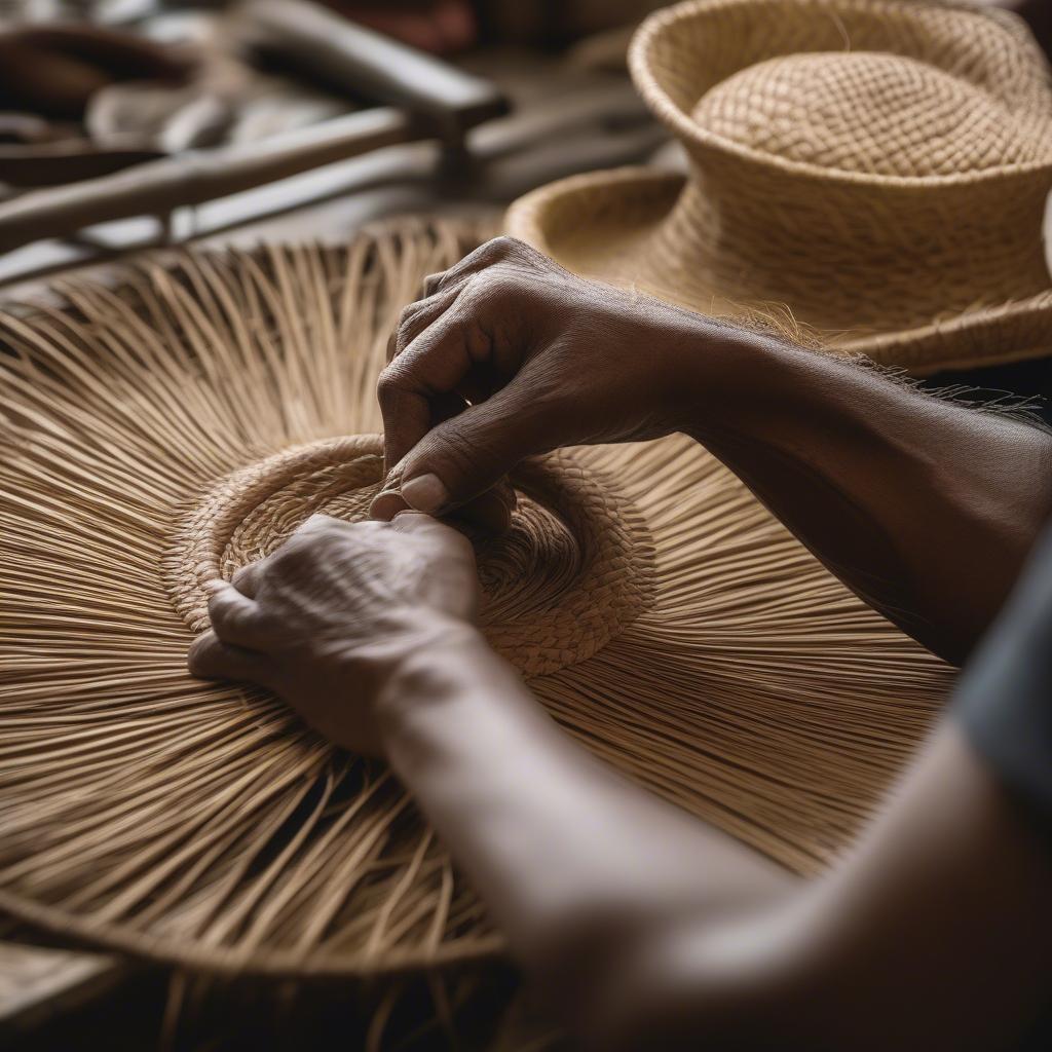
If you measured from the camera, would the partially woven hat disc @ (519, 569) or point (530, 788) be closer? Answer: Point (530, 788) is nearer the lens.
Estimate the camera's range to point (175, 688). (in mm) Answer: About 908 millimeters from the camera.
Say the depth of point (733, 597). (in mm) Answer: I'd estimate 1005 millimeters.
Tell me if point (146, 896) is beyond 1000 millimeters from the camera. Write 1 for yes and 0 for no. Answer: 0
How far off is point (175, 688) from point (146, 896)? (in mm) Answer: I get 133 millimeters.
